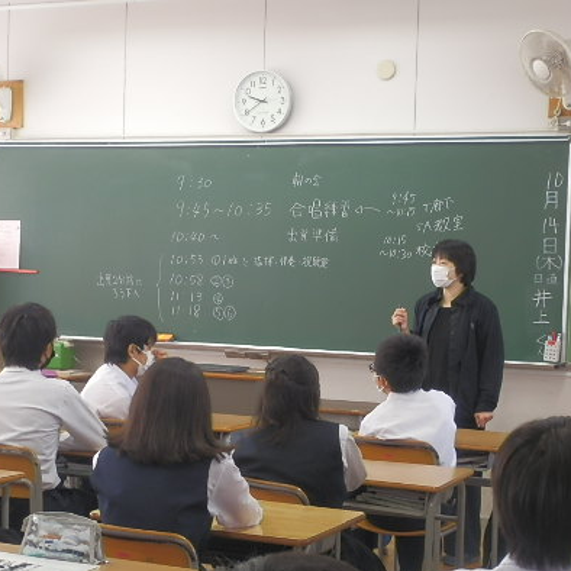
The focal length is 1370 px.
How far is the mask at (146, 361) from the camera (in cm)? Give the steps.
Edges: (154, 355), (136, 374)
True size ≈ 10.8 cm
Size in pixels = sqrt((154 - 136)^2 + (374 - 355)^2) = 26 px
Distance from the camera = focal length * true size / size in pixels = 1370 * 10.8 / 26 = 569.1 cm
